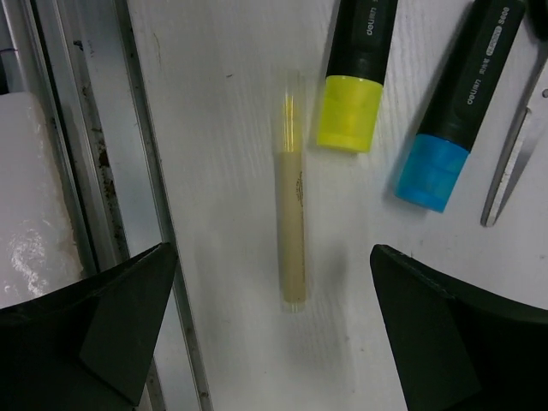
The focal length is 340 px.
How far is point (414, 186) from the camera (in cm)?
16.1
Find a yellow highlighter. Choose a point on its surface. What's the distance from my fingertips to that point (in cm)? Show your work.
Where the fingertips would meet: at (271, 251), depth ≈ 14.9 cm
Yellow highlighter: at (360, 49), depth ≈ 15.1 cm
Forward = object depth - fingertip depth = 15.1 - 14.9 = 0.2 cm
Right of the fingertips ≈ 4.0 cm
Down from the fingertips ≈ -9.0 cm
Total distance = sqrt(forward^2 + right^2 + down^2) = sqrt(0.2^2 + 4.0^2 + (-9.0)^2) = 9.9 cm
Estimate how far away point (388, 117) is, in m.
0.170
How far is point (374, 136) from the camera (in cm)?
17.1
